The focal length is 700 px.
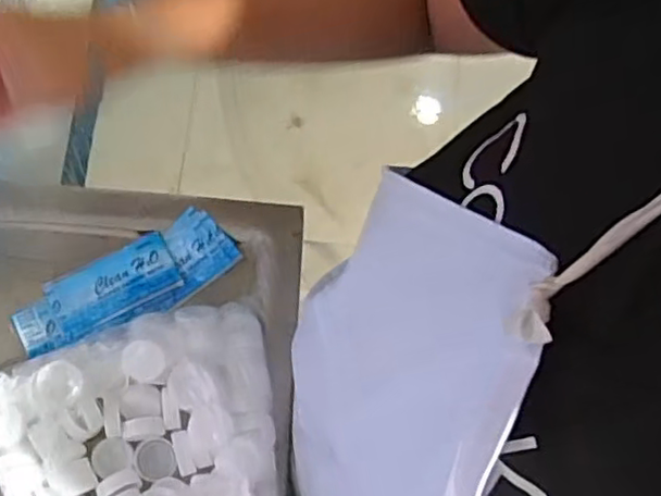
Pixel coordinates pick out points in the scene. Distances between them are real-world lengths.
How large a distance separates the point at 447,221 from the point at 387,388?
0.076m

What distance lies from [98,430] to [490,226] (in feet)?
1.053

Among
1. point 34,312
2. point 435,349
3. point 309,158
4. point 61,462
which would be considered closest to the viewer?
point 435,349

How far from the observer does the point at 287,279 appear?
53.9 cm

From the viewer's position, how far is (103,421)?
0.469 metres

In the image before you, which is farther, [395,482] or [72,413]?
[72,413]

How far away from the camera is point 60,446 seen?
0.453m

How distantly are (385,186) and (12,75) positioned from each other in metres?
0.219

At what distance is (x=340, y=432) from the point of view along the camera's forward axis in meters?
0.354

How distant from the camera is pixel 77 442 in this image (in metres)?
0.462

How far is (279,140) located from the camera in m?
1.409

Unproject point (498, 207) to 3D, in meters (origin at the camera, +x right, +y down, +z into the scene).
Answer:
(0.065, -0.015, 0.291)

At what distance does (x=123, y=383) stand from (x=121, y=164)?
2.971ft

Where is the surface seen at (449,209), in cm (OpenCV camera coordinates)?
(4.9, -1.6, 30.6)

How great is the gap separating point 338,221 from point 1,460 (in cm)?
110.3

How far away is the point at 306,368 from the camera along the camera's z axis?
410 mm

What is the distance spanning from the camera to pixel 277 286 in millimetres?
539

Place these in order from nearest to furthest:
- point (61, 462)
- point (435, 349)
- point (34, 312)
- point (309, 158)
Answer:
point (435, 349) → point (61, 462) → point (34, 312) → point (309, 158)

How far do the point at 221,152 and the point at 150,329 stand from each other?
938 millimetres

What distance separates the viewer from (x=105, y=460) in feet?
1.553

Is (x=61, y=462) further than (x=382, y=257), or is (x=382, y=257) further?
(x=61, y=462)

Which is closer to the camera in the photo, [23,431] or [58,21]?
[58,21]

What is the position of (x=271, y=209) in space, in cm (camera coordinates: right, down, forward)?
(-4.8, -3.0, 55.8)
